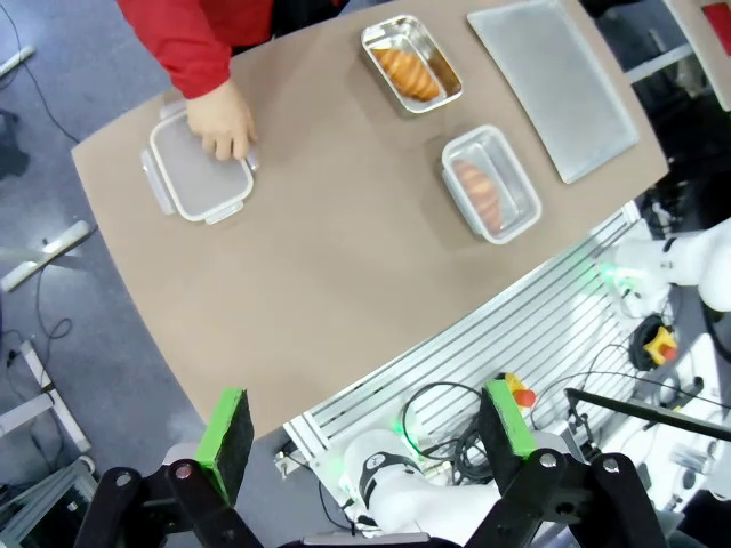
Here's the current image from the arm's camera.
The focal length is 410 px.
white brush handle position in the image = white brush handle not found
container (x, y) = (520, 188)
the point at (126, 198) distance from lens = 597 mm
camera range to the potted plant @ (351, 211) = potted plant not found
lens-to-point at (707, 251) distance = 640 mm
